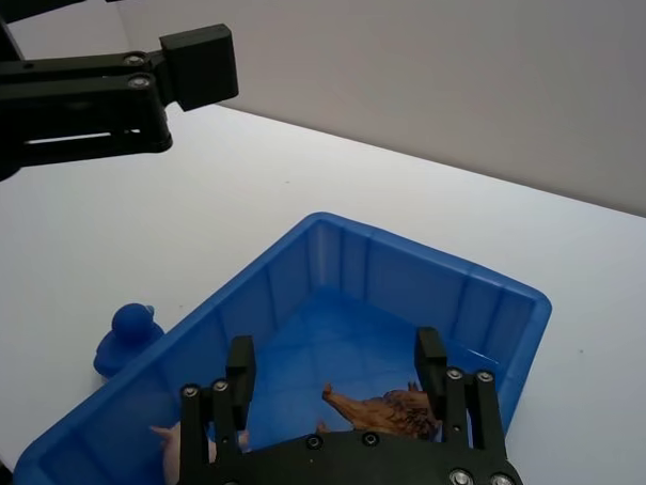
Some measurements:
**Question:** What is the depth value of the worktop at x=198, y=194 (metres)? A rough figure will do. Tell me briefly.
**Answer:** About 0.49 m from the camera.

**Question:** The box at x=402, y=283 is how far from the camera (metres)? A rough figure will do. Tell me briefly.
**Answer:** It's about 0.31 m away.

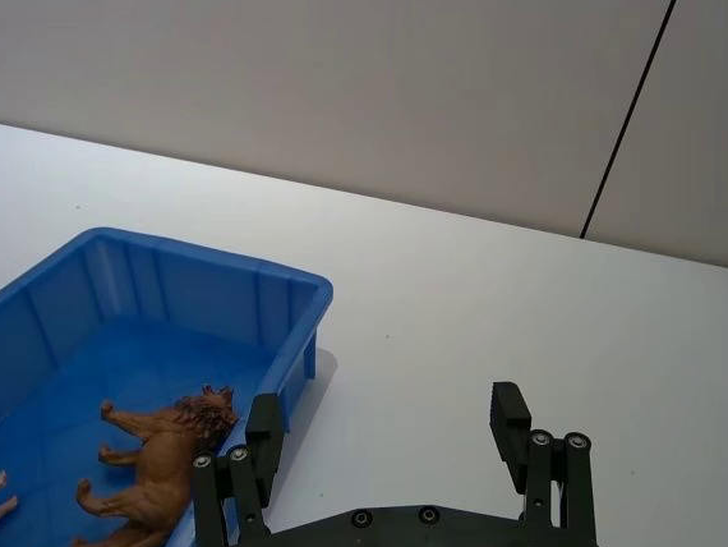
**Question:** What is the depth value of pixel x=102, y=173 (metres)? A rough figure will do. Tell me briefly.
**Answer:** About 0.55 m from the camera.

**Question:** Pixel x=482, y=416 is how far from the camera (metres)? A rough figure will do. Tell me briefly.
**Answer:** It's about 0.34 m away.

